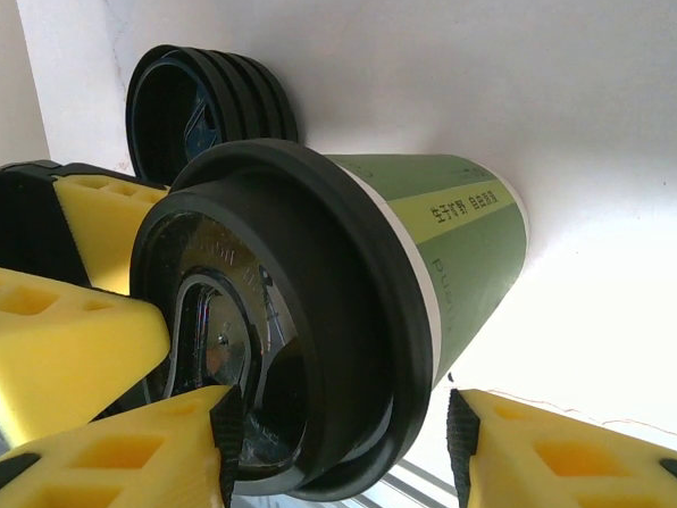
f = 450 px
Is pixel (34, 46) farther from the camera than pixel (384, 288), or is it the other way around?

pixel (34, 46)

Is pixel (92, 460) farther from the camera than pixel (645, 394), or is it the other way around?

pixel (645, 394)

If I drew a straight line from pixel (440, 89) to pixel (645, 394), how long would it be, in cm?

14 centimetres

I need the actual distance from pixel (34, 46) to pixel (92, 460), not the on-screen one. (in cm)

52 centimetres

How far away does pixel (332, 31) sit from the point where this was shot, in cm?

21 centimetres

